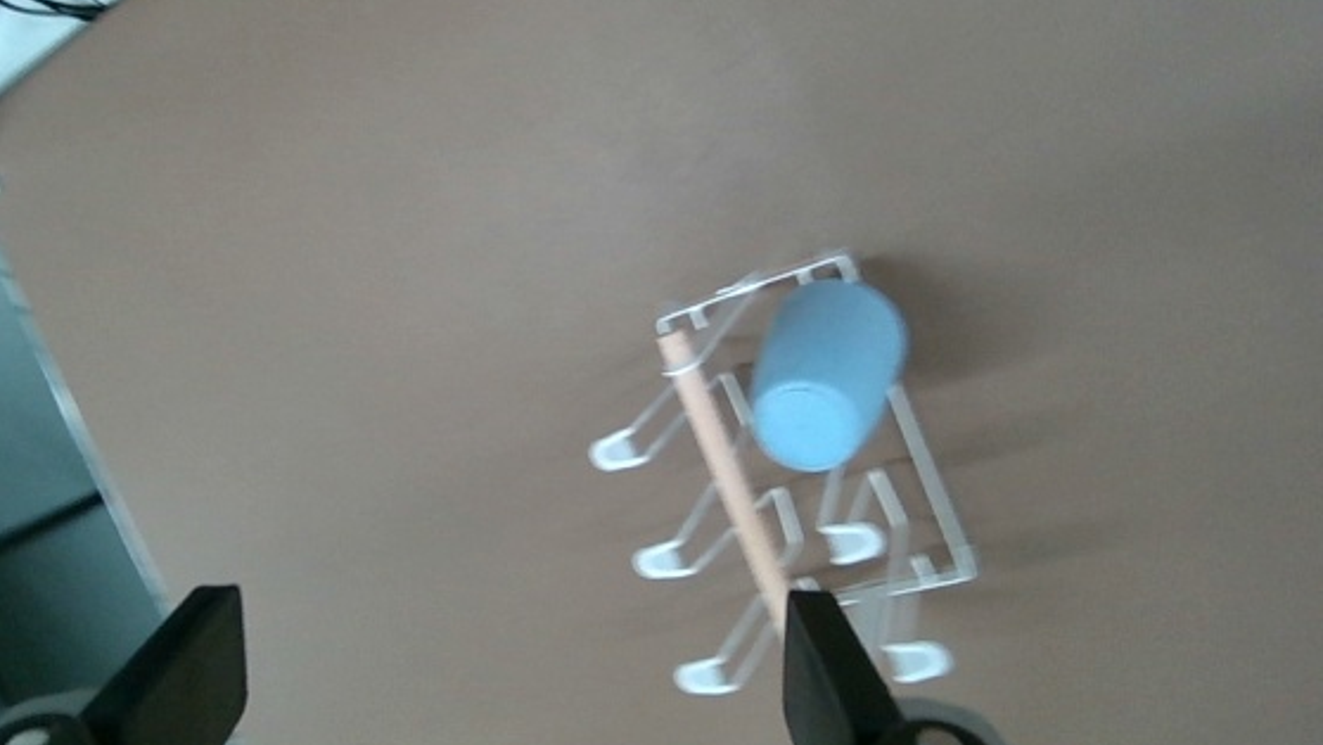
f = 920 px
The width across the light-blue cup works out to 7 centimeters.
